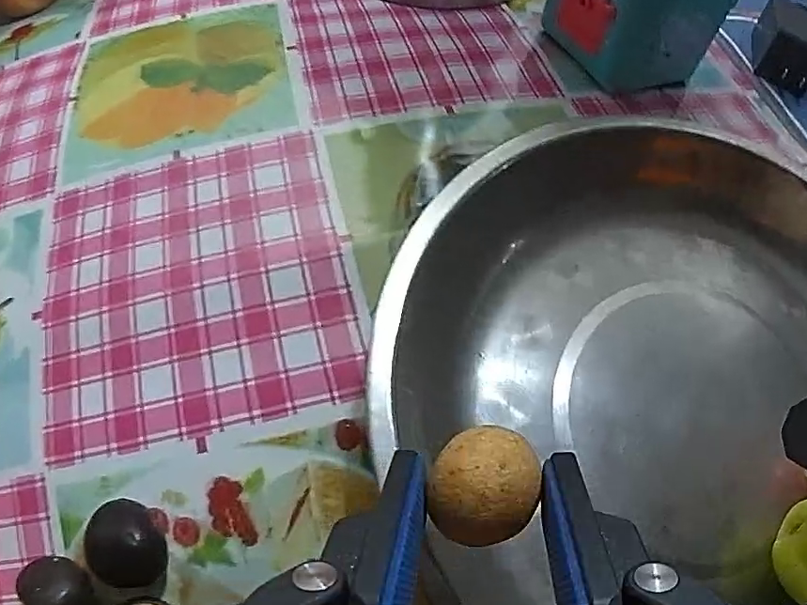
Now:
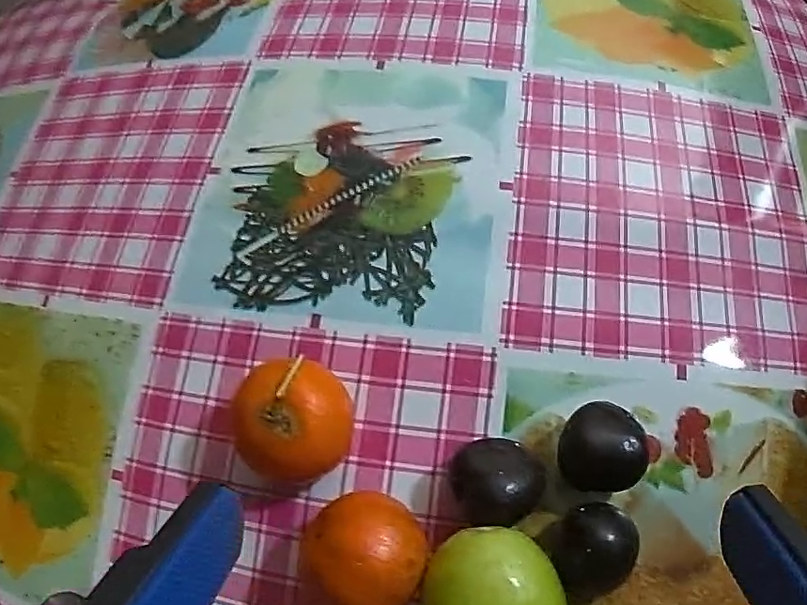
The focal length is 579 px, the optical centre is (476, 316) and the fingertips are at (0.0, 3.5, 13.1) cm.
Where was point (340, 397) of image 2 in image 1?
out of view
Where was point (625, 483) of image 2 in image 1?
[153, 571]
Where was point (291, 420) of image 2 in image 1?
out of view
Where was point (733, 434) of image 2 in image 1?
[270, 491]
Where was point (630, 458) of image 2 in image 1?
[139, 549]
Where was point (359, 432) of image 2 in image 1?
out of view
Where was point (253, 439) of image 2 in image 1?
out of view
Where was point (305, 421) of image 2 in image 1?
out of view
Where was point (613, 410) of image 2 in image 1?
[122, 504]
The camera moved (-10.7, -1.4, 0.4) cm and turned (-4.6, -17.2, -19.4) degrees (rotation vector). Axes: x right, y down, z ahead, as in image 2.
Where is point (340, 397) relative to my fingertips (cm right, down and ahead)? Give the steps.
Same point in image 1: out of view, so can't triangulate
Depth: about 15.5 cm
Right of the camera = (x - centre x) * depth / focal length = (340 - 476) * 15.5 / 579 = -3.6 cm
Down from the camera = (y - centre y) * depth / focal length = (397 - 316) * 15.5 / 579 = 2.2 cm
Offset = (right, down, depth) - fingertips = (-3.6, 2.2, 15.5) - (0.0, 3.5, 13.1) = (-3.6, -1.3, 2.4) cm
Would closing now pinch that exact spot? no
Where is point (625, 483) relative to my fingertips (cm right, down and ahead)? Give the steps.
Same point in image 1: (153, 571)
Lens distortion: too large to triangulate
Depth: about 15.3 cm
Right of the camera: about 4.1 cm
Down from the camera: about 4.7 cm
Offset = (right, down, depth) - fingertips = (4.1, 4.7, 15.3) - (0.0, 3.5, 13.1) = (4.1, 1.2, 2.2) cm
Would closing now pinch that exact spot? no
